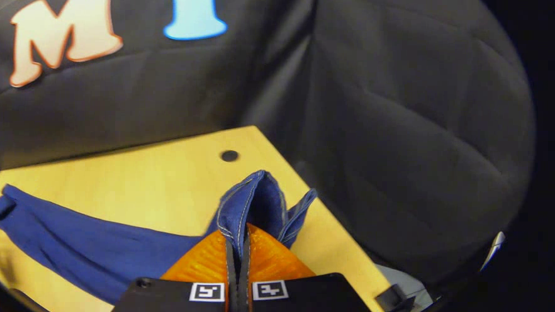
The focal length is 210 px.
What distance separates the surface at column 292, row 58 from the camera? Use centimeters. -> 53.9 centimeters.
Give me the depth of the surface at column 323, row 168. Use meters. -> 0.679 meters.
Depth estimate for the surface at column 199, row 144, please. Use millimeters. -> 504 millimeters.
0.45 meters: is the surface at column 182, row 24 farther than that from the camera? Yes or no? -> No.
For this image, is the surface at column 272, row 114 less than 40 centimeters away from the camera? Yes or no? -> No.
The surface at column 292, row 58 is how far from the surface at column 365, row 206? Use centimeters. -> 55.8 centimeters.
